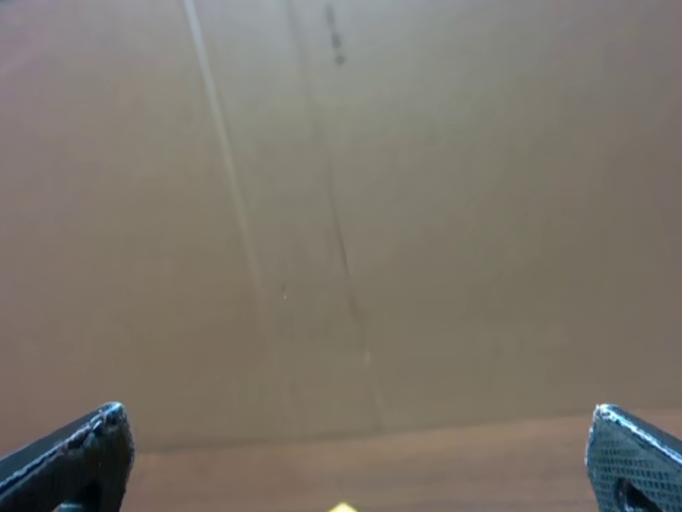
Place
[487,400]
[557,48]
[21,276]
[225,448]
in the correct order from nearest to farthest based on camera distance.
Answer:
[557,48], [487,400], [225,448], [21,276]

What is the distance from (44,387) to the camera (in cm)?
87.2

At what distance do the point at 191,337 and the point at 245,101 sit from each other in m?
0.372

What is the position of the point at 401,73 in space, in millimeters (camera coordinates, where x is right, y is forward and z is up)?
(78, 599, 232)

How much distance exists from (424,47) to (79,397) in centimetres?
81.1

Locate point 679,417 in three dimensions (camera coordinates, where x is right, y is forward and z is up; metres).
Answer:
(0.412, 0.554, -0.196)

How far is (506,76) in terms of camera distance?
1.865 ft

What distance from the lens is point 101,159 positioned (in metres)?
0.741

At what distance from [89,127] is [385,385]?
0.595m

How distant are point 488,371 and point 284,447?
12.86 inches

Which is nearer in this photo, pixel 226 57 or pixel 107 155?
pixel 226 57

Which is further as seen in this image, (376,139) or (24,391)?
(24,391)

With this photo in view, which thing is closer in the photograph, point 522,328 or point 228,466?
point 522,328

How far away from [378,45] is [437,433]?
0.526m

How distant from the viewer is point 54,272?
2.660 ft

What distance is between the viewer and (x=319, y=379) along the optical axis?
709mm

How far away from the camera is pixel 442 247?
630mm

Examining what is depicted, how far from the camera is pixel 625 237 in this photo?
1.861ft

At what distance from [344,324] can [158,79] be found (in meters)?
0.444

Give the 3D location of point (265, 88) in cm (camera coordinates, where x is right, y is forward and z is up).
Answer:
(-10.2, 64.9, 22.9)

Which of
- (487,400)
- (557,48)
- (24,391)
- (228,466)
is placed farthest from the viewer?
(24,391)

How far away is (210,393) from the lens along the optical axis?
0.765 m

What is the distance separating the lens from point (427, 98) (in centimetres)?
59.7
